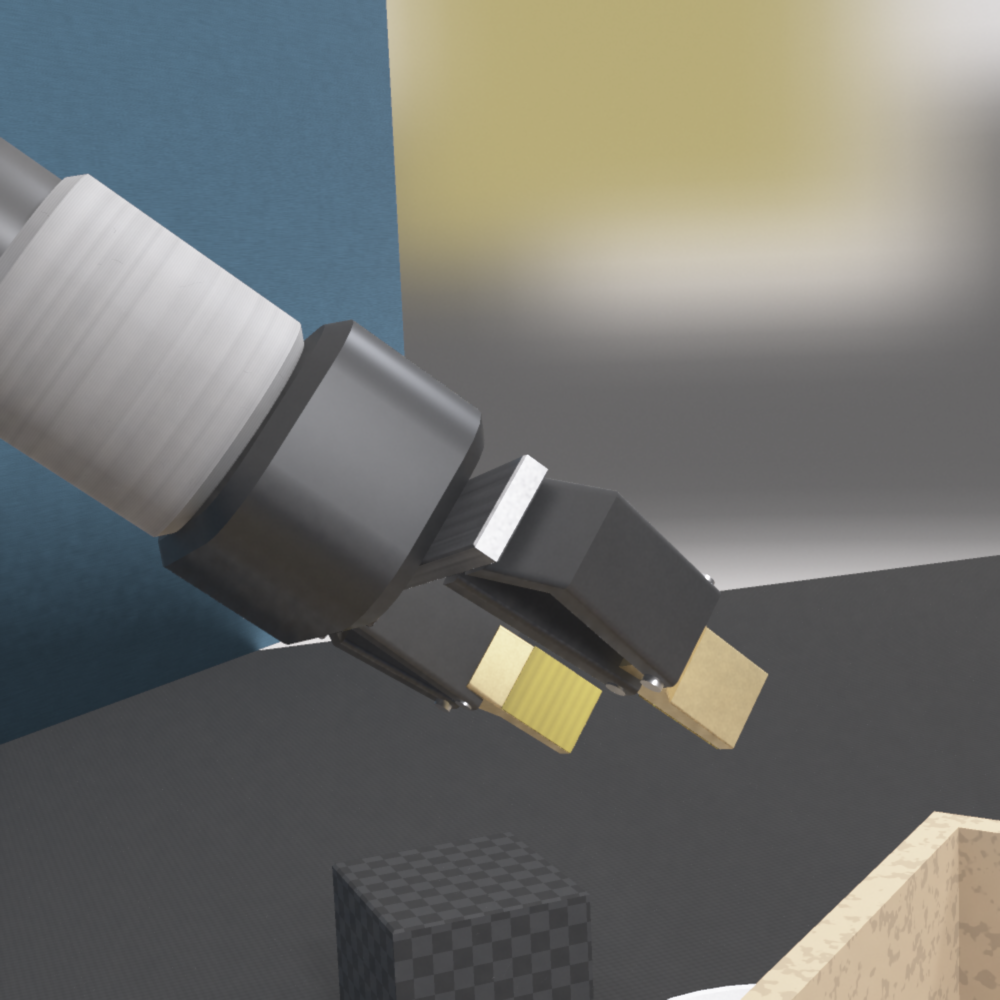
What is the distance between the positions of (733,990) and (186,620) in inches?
159.79

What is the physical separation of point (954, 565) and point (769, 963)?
11.235ft

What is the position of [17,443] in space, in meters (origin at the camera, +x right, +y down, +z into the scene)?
(-0.099, -0.012, 0.329)

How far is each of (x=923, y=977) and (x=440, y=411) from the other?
6.34 inches

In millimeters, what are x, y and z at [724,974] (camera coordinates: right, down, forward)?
(344, 726, 2453)

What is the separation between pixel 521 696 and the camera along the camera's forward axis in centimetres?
40.5

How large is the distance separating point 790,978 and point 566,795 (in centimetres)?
308.9

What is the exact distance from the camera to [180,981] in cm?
251.3

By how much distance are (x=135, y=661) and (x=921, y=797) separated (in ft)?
7.028

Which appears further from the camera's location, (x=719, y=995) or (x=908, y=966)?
(x=719, y=995)

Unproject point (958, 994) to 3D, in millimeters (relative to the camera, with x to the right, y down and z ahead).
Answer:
(106, 114, 371)

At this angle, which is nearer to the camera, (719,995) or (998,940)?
(998,940)

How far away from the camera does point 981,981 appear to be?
368 millimetres

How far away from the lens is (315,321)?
502.1 centimetres

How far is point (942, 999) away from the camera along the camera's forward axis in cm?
36.0

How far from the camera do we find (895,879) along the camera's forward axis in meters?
0.336

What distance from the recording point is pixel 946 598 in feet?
16.776

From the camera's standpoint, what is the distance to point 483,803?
3.306 m

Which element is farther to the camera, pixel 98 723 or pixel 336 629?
pixel 98 723

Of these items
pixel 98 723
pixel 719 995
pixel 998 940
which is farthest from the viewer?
pixel 98 723

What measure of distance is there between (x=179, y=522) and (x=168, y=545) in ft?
0.070

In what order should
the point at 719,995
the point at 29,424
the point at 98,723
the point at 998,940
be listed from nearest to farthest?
the point at 29,424 → the point at 998,940 → the point at 719,995 → the point at 98,723

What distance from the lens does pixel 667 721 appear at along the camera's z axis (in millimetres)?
3851
